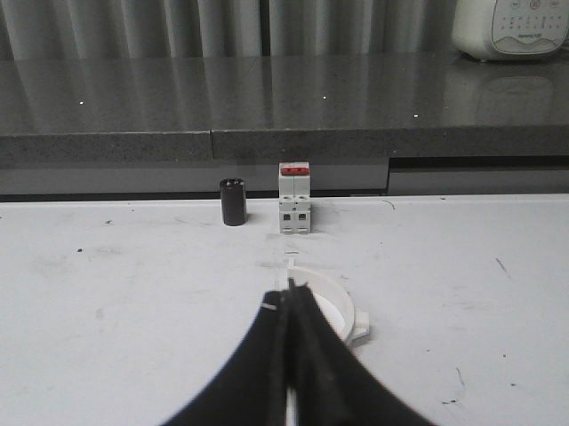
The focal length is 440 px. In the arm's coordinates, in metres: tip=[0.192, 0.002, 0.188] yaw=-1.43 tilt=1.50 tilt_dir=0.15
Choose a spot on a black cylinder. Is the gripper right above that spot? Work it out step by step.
Black cylinder: at (232, 188)
Going straight down, the gripper lands: below the picture
Offset right in the picture: about -0.070 m
Offset up in the picture: about 0.370 m
Picture right, in the arm's axes = (cos(yaw), sin(yaw)) = (cos(-1.43), sin(-1.43)) = (0.140, -0.990)
Picture up, in the arm's axes = (-sin(yaw), cos(yaw)) = (0.990, 0.140)
Move = offset right * picture right + offset up * picture up = -0.070 * (0.140, -0.990) + 0.370 * (0.990, 0.140) = (0.357, 0.121) m
Goal = tip + move = (0.192, 0.002) + (0.357, 0.121) = (0.549, 0.123) m
Length of the move = sqrt(0.357^2 + 0.121^2) = 0.377 m
Lined up (within 0.02 m)? 0.377 >= 0.02, so no
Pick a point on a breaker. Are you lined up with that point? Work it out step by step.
Breaker: at (293, 173)
Going straight down, the gripper lands: below the picture
Offset right in the picture: about 0.002 m
Offset up in the picture: about 0.363 m
Picture right, in the arm's axes = (cos(yaw), sin(yaw)) = (cos(-1.43), sin(-1.43)) = (0.140, -0.990)
Picture up, in the arm's axes = (-sin(yaw), cos(yaw)) = (0.990, 0.140)
Move = offset right * picture right + offset up * picture up = 0.002 * (0.140, -0.990) + 0.363 * (0.990, 0.140) = (0.360, 0.049) m
Goal = tip + move = (0.192, 0.002) + (0.360, 0.049) = (0.552, 0.051) m
Length of the move = sqrt(0.360^2 + 0.049^2) = 0.363 m
Lined up (within 0.02 m)? 0.363 >= 0.02, so no
